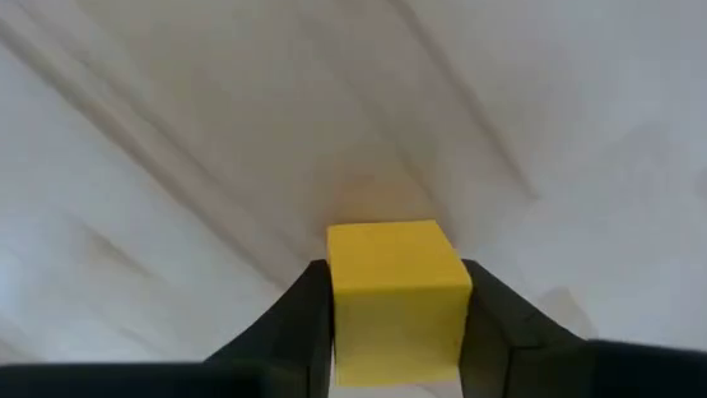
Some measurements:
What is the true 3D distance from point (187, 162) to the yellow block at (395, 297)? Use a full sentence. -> Going straight from point (187, 162) to the yellow block at (395, 297) covers 6.2 cm.
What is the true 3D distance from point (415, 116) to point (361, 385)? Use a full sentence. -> Going straight from point (415, 116) to point (361, 385) covers 6.6 cm.
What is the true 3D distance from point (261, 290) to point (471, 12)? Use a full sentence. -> Going straight from point (261, 290) to point (471, 12) covers 9.2 cm.
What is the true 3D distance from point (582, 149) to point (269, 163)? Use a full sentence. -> Going straight from point (582, 149) to point (269, 163) covers 8.3 cm.
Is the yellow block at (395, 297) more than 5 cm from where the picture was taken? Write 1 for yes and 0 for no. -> 1
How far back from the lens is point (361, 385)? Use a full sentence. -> In camera coordinates, point (361, 385) has a depth of 9.6 cm.
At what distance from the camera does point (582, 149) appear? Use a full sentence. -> The depth of point (582, 149) is 11.1 cm.
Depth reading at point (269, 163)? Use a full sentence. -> Point (269, 163) sits 10.6 cm from the camera.
